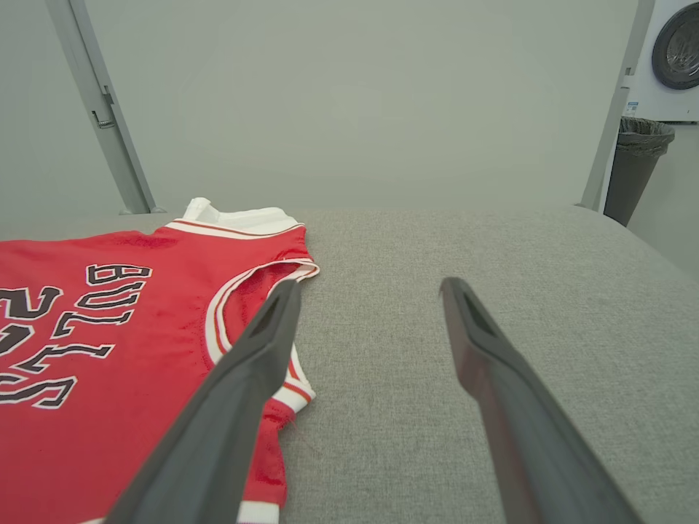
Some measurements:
Input: Give me the range from the camera to the spot at <601, 440>. In inches, please.
Output: 7.5 inches
Input: Give me the range from the camera to the slanting metal post located at <100, 108>. In inches, please.
Output: 27.0 inches
Input: Give me the range from the camera to the dark bin located at <634, 167>. In inches, please.
Output: 40.3 inches
Input: Give me the range from the camera to the white washing machine located at <692, 55>. In inches, please.
Output: 88.1 inches
Input: Give me the range from the camera to the spot at <371, 320>. In inches, please.
Output: 10.5 inches
Input: Give me the range from the camera to the spot at <317, 112>. In inches, please.
Output: 26.1 inches
Input: Need depth of the spot at <123, 330> from the camera. In inches, please.
Output: 10.1 inches
